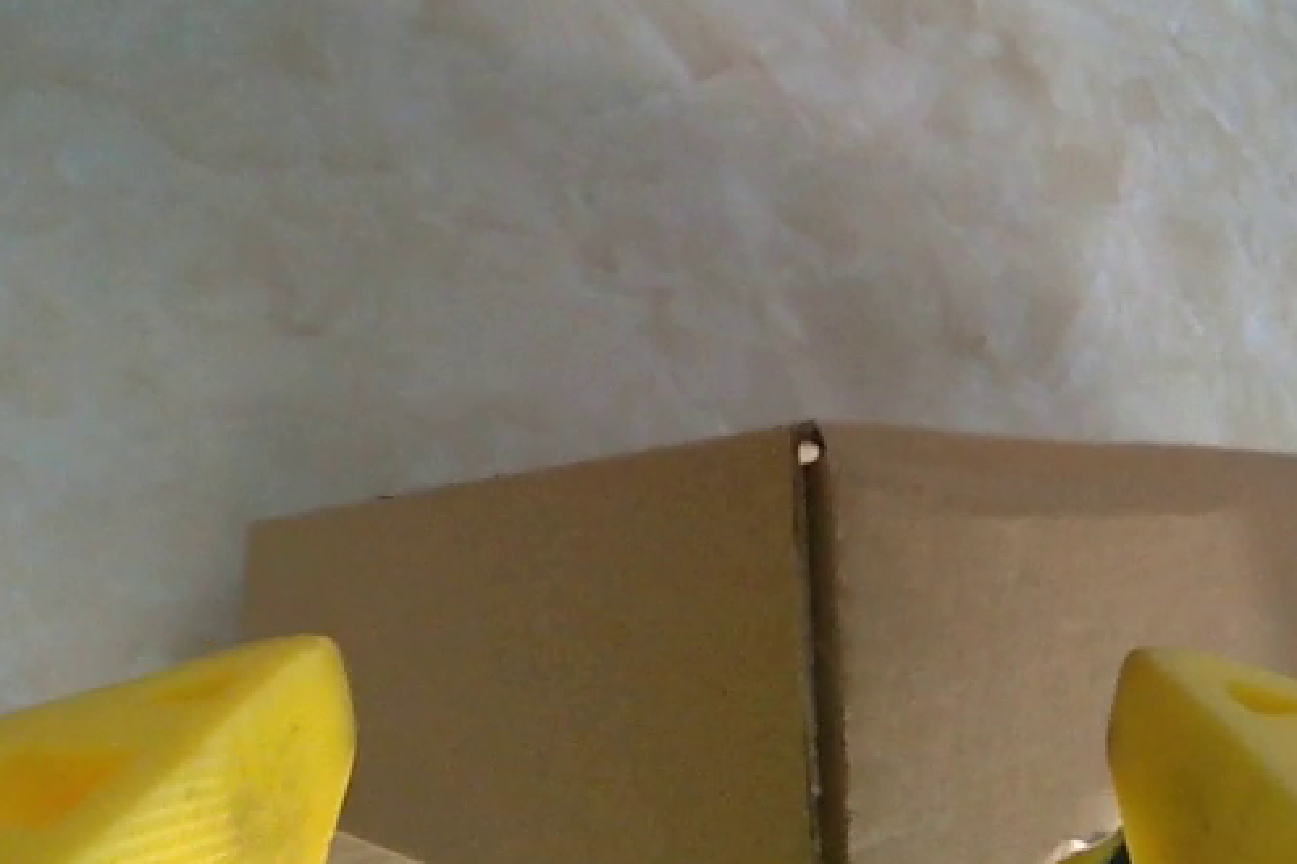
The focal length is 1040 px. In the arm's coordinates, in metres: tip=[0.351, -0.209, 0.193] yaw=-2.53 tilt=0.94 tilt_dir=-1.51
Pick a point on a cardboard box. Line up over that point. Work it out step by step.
Cardboard box: pixel (773, 684)
Going straight down, the gripper lands at: (448, 674)
Error right in the image ≈ 0.011 m
Error up in the image ≈ 0.001 m
Image right, in the arm's axes = (cos(yaw), sin(yaw)) = (cos(-2.53), sin(-2.53)) = (-0.819, -0.574)
Image up, in the arm's axes = (-sin(yaw), cos(yaw)) = (0.574, -0.819)
Move = error right × image right + error up × image up = 0.011 × (-0.819, -0.574) + 0.001 × (0.574, -0.819) = (-0.008, -0.007) m
Goal = tip + move = (0.351, -0.209) + (-0.008, -0.007) = (0.343, -0.216) m
Distance to move = √((-0.008)² + (-0.007)²) = 0.011 m
Lined up to begin with (within 0.02 m)? 0.011 < 0.02, so yes
